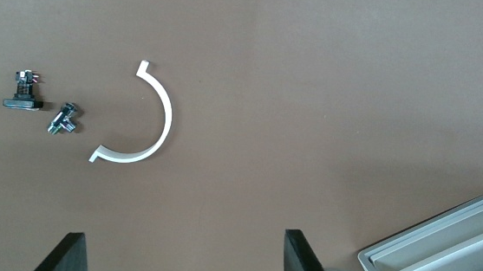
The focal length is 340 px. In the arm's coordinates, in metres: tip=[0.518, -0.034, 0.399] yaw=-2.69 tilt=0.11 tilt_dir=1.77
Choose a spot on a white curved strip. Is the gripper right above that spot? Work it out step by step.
White curved strip: pixel (102, 151)
Where the gripper would land: (208, 100)
Offset right in the picture ~ -0.183 m
Offset up in the picture ~ -0.082 m
Picture right, in the arm's axes = (cos(yaw), sin(yaw)) = (cos(-2.69), sin(-2.69)) = (-0.900, -0.436)
Picture up, in the arm's axes = (-sin(yaw), cos(yaw)) = (0.436, -0.900)
Move = offset right * picture right + offset up * picture up = -0.183 * (-0.900, -0.436) + (-0.082) * (0.436, -0.900) = (0.129, 0.154) m
New position = tip + move = (0.518, -0.034) + (0.129, 0.154) = (0.647, 0.120) m
Distance to move = sqrt(0.129**2 + 0.154**2) = 0.201 m
Lined up (within 0.02 m)? 0.201 >= 0.02, so no
